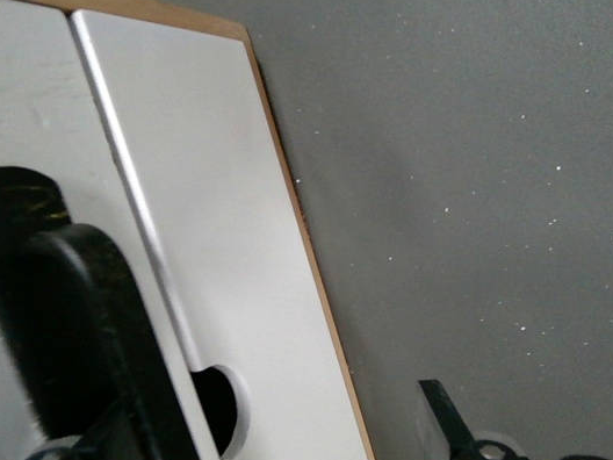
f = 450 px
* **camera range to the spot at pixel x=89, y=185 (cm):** 15.5
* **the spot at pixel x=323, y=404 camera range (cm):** 25.1
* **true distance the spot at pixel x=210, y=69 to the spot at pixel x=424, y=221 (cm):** 13.5
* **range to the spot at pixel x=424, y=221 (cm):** 24.2
